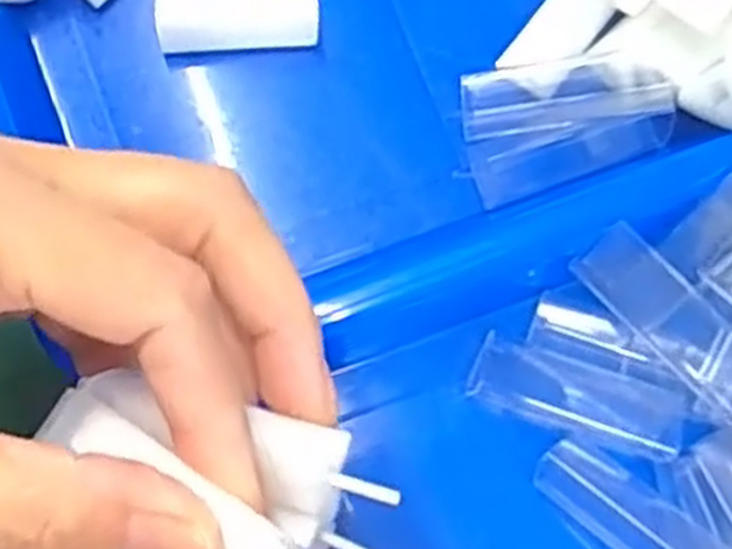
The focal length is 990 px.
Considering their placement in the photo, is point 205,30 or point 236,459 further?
point 205,30

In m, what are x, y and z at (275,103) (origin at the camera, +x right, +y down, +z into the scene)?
(-0.026, -0.049, 0.280)

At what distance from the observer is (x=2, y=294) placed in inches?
6.38

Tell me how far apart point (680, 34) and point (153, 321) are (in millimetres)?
178

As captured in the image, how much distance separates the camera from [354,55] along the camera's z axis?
11.29 inches

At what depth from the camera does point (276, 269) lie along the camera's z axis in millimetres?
193

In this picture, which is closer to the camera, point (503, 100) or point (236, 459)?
point (236, 459)

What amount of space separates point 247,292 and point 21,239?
0.158ft

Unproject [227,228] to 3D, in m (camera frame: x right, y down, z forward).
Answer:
(-0.027, -0.009, 0.190)

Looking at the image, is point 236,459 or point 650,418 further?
point 650,418

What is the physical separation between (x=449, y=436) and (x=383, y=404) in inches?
0.80

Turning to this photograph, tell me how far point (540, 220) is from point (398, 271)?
38 millimetres

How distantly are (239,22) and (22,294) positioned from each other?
14.2 cm

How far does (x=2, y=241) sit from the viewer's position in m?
0.16

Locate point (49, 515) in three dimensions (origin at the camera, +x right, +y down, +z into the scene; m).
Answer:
(-0.054, 0.041, 0.165)

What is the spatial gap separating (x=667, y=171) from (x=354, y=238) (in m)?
0.08

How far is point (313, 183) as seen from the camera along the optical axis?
0.916 ft

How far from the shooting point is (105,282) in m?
0.17

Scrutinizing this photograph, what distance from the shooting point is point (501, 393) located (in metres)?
0.28

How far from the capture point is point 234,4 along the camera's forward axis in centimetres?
27.9

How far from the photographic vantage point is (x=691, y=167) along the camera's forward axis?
0.26m
